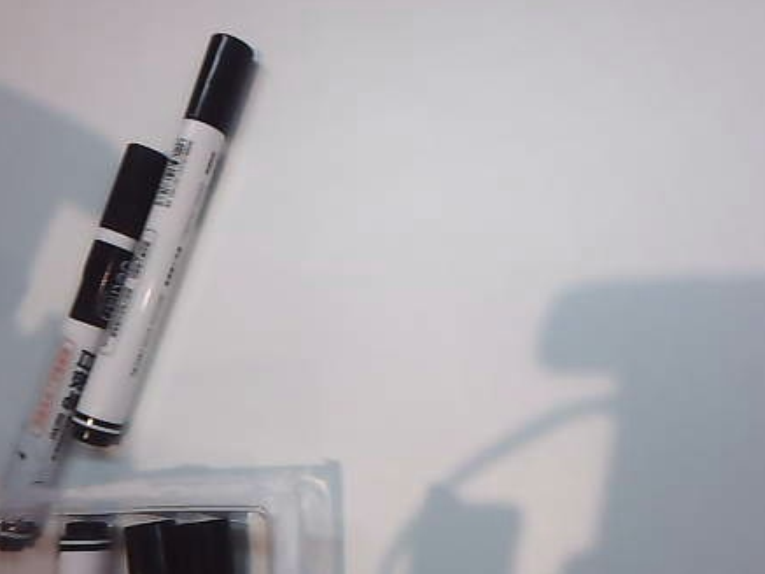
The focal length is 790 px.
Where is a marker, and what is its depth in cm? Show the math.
Location: (137, 322)
Edges: (92, 442), (239, 41)
Size in pixels = sqrt((239 - 92)^2 + (442 - 41)^2) = 427 px
Physical size: about 14.3 cm
Distance from the camera = focal length * physical size / size in pixels = 790 * 14.3 / 427 = 26.5 cm
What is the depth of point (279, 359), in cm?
26.1
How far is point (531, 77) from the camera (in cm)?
25.1
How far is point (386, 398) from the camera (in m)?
0.248
